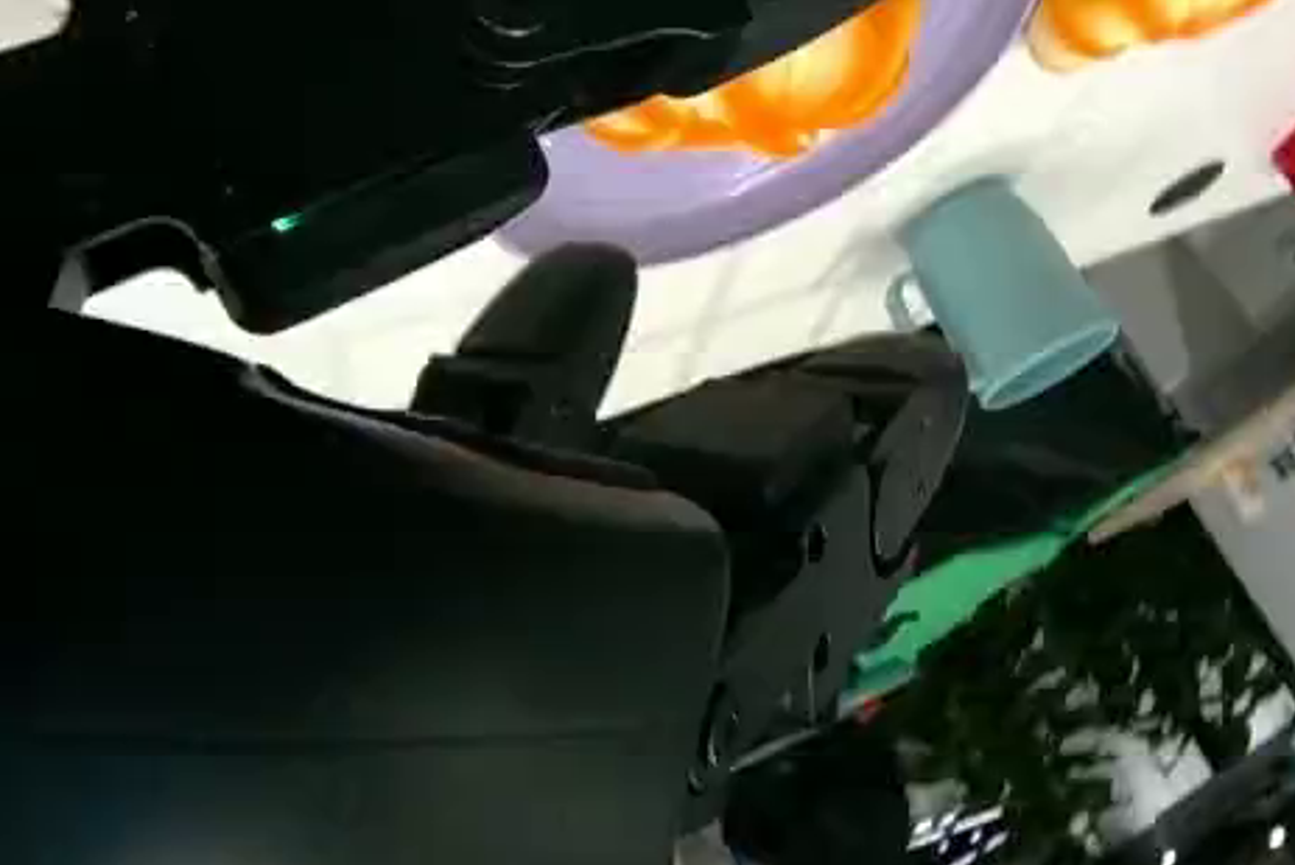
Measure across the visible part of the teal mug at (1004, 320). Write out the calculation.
Actual span ≈ 11.3 cm
Opposite edges: (922, 213), (1054, 384)
Span in pixels = √((1054 - 922)² + (384 - 213)²) = 216 px
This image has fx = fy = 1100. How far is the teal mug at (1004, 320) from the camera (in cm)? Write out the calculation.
Distance from the camera = focal length × actual span / span in pixels = 1100 × 11.3 / 216 = 57.5 cm
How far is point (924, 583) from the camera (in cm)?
108.7
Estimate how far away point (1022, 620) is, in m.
4.109
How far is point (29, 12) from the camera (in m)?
0.231
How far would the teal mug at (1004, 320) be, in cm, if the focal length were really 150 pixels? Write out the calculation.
Distance from the camera = focal length × actual span / span in pixels = 150 × 11.3 / 216 = 7.8 cm
